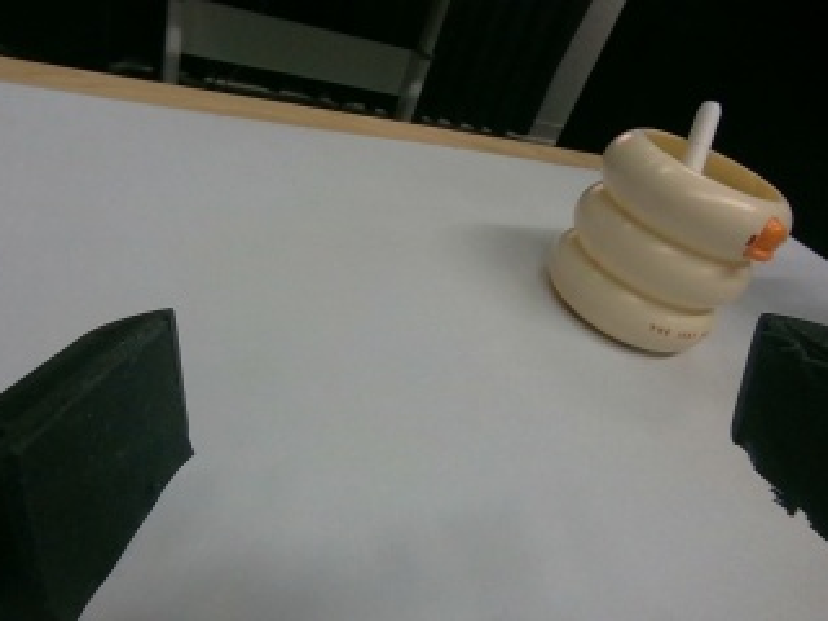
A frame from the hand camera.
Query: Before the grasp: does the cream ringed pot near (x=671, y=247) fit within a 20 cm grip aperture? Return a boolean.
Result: true
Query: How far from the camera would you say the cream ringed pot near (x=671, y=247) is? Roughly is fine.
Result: about 28 cm
